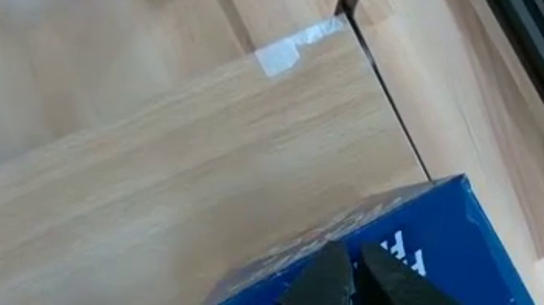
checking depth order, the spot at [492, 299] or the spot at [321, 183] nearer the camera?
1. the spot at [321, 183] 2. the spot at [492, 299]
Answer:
2
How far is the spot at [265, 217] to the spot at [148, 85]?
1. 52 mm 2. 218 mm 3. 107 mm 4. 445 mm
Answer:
3
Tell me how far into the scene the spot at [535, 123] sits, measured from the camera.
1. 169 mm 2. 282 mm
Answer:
2
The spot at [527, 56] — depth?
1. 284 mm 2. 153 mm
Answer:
1
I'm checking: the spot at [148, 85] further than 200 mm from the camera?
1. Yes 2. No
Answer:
1
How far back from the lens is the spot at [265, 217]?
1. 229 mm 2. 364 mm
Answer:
1
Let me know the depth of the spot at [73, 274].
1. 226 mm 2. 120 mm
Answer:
1
